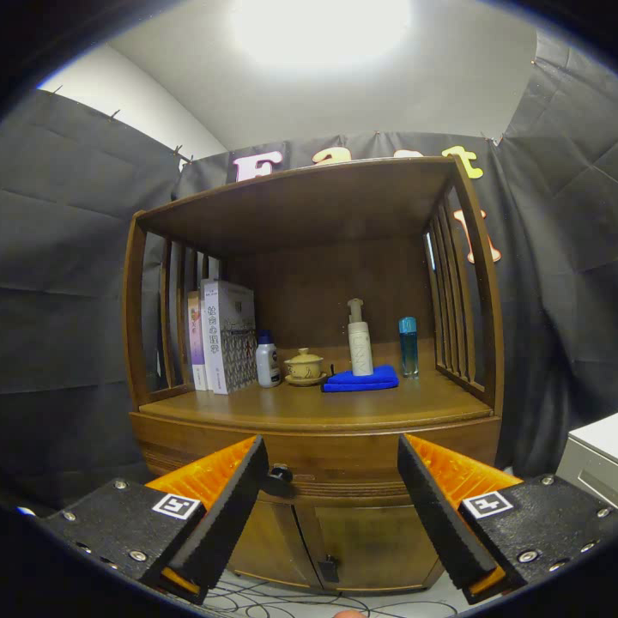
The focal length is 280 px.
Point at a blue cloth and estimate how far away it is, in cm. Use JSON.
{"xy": [345, 383], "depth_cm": 50.9}
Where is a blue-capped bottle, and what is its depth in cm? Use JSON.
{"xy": [410, 363], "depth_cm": 56.9}
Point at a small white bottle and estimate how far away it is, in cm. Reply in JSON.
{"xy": [356, 327], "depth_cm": 59.4}
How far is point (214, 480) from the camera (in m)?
0.096
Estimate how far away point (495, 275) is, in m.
0.288
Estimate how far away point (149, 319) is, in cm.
94.9
